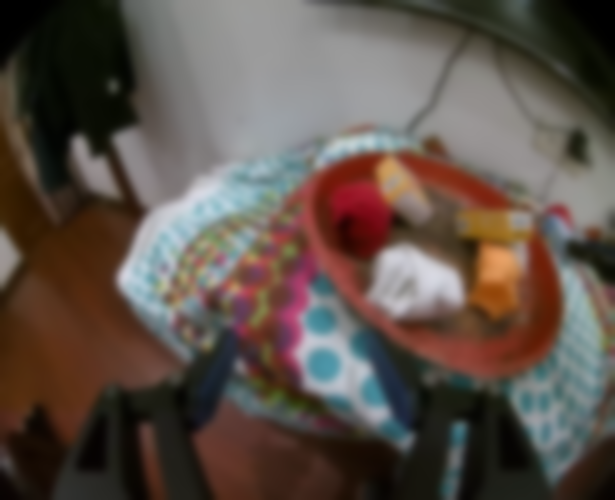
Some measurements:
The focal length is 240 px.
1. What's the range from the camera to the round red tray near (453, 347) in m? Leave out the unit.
0.153
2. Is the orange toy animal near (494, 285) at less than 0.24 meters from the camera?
Yes
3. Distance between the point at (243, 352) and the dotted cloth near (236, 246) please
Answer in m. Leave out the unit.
0.188
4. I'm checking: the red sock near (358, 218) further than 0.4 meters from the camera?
No
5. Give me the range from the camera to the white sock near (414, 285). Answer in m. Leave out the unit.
0.143
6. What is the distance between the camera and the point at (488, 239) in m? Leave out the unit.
0.191
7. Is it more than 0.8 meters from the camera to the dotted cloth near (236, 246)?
No
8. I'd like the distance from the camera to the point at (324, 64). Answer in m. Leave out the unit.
0.406
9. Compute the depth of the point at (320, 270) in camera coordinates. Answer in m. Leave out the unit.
0.207
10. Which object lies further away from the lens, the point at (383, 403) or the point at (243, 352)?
point at (243, 352)
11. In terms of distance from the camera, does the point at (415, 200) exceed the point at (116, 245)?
No
